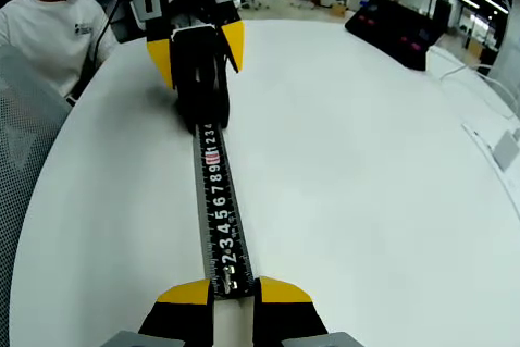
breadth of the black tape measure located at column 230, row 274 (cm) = 2.5
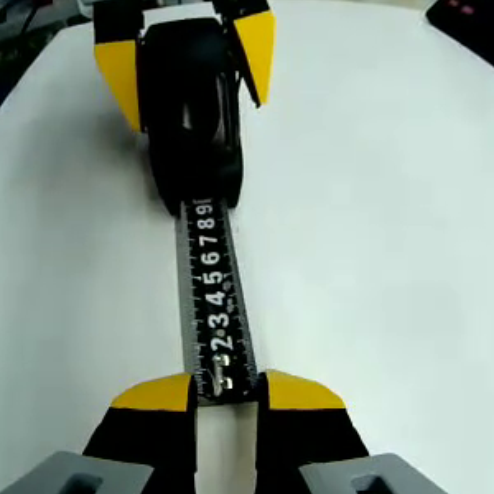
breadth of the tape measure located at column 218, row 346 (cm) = 2.6
